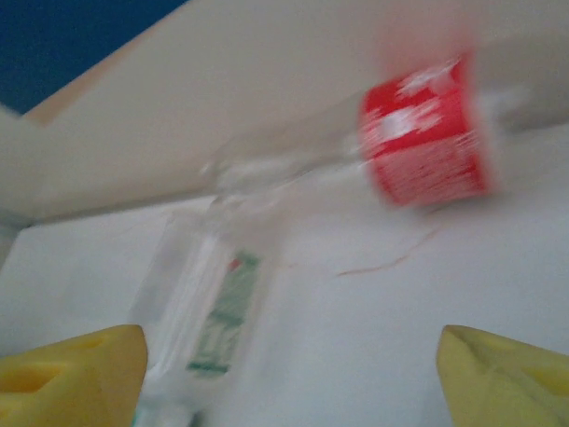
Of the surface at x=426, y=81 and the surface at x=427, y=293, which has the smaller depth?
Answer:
the surface at x=426, y=81
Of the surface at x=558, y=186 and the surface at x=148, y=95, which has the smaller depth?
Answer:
the surface at x=558, y=186
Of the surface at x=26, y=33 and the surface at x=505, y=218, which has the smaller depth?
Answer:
the surface at x=505, y=218
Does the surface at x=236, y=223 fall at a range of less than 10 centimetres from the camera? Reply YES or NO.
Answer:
NO
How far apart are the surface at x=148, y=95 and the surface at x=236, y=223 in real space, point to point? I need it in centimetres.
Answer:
~10.9 centimetres
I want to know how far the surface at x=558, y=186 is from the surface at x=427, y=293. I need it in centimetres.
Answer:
~7.5 centimetres
